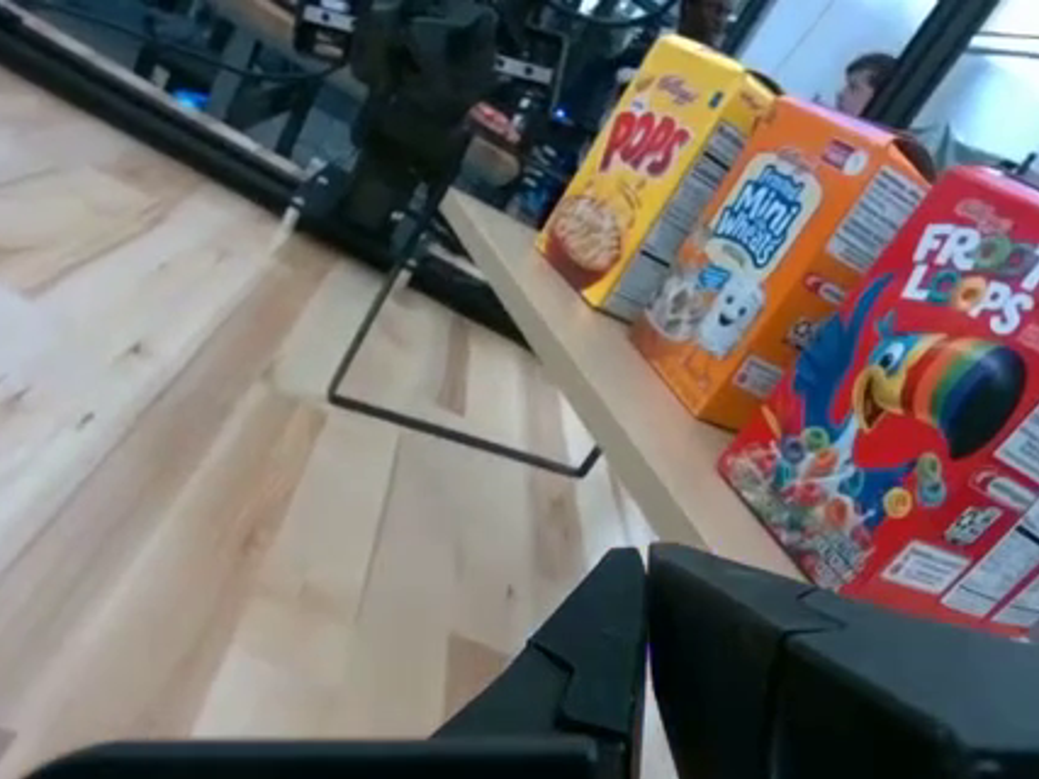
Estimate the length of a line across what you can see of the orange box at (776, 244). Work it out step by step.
Physical span ≈ 12.4 cm
Endpoints: (669, 382), (870, 124)
Span in pixels = sqrt((870 - 669)^2 + (382 - 124)^2) = 327 px
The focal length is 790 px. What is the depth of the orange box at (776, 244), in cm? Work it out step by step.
Depth = focal length * physical span / span in pixels = 790 * 12.4 / 327 = 30.0 cm
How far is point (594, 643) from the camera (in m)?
0.073
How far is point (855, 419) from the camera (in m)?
0.246
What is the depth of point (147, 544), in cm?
31.6
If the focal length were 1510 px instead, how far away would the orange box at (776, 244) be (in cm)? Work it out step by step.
Depth = focal length * physical span / span in pixels = 1510 * 12.4 / 327 = 57.3 cm
